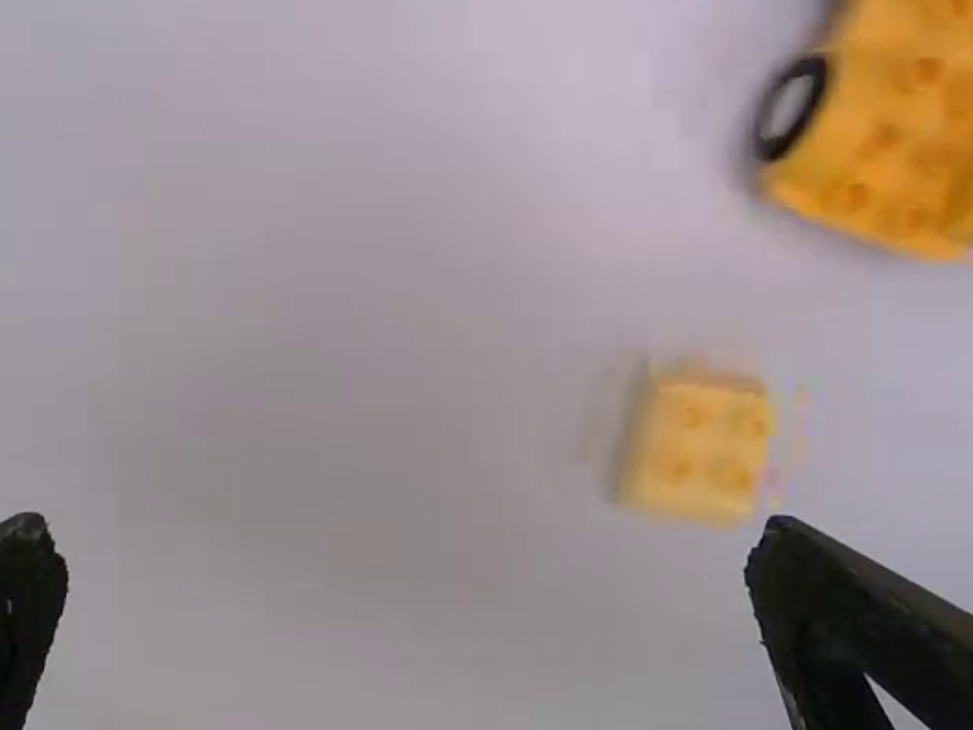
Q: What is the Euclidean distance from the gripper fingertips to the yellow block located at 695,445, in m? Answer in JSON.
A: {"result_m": 0.136}
